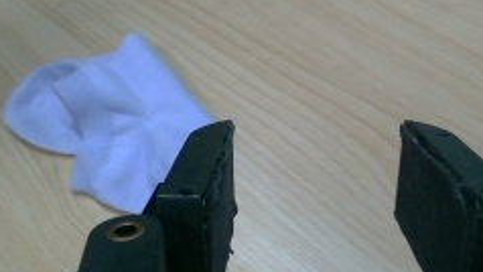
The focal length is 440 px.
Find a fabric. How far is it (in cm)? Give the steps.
Pixel: (104, 108)
Edge pixels: (73, 155), (163, 61)
Apparent size = √((163 − 73)² + (155 − 61)²) = 130 px
Real size ≈ 7.0 cm
Distance = focal length × real size / apparent size = 440 × 7.0 / 130 = 23.7 cm
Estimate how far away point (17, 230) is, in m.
0.212
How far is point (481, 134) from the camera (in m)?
0.228
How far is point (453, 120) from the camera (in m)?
0.235
